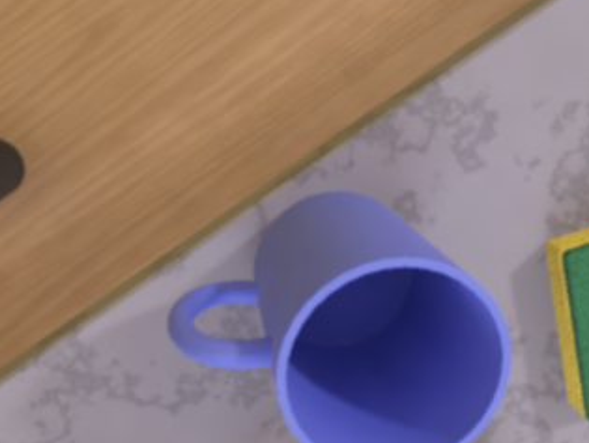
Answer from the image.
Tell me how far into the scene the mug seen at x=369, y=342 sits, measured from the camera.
332 mm
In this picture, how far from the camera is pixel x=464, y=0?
1141 mm
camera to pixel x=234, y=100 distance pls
1131 mm
